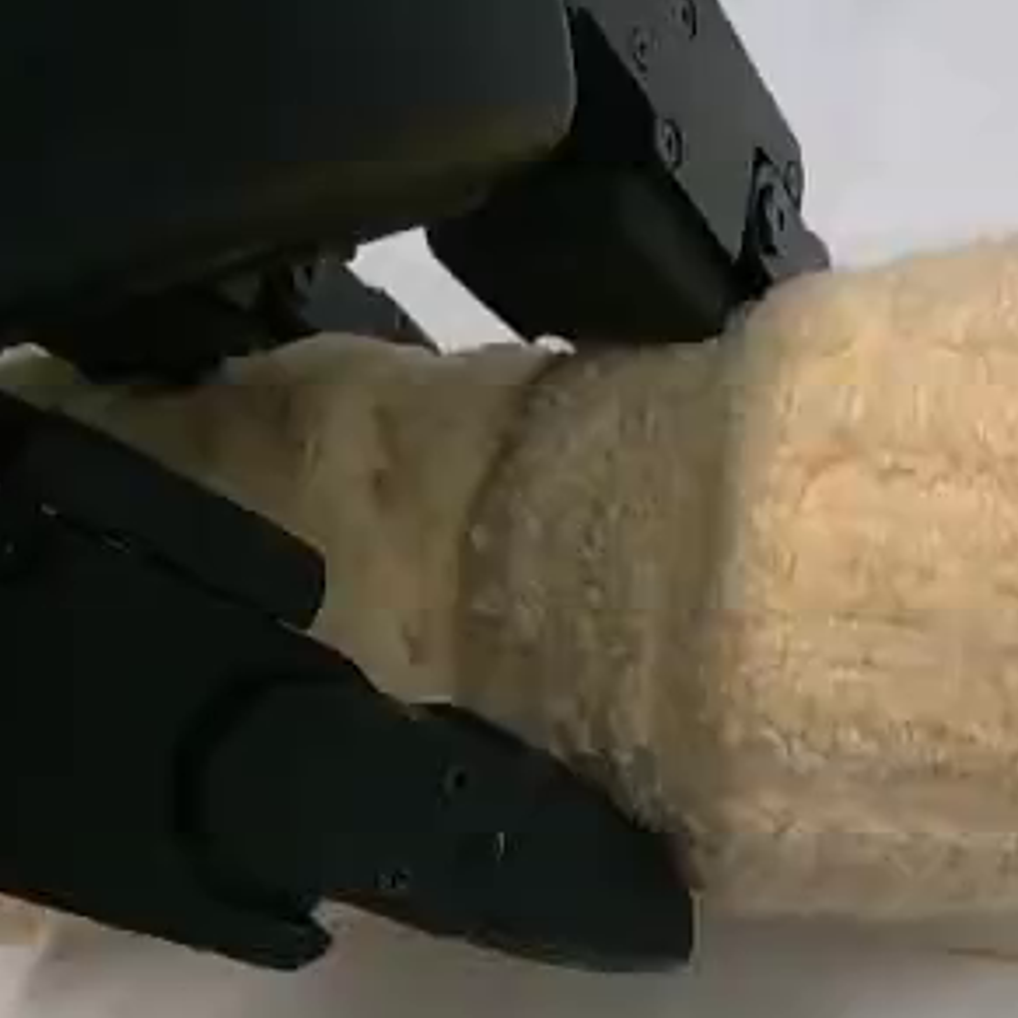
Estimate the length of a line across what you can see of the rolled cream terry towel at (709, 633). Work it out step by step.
True size ≈ 5.3 cm
Opposite edges: (673, 348), (746, 913)
Size in pixels = √((746 - 673)² + (913 - 348)²) = 570 px
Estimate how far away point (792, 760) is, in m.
0.118
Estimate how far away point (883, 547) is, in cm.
11.5
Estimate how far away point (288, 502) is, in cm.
12.6
